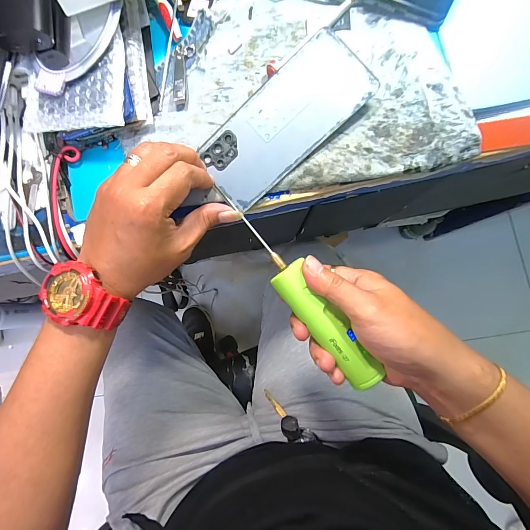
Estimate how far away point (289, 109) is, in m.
0.272
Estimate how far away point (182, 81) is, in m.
0.291
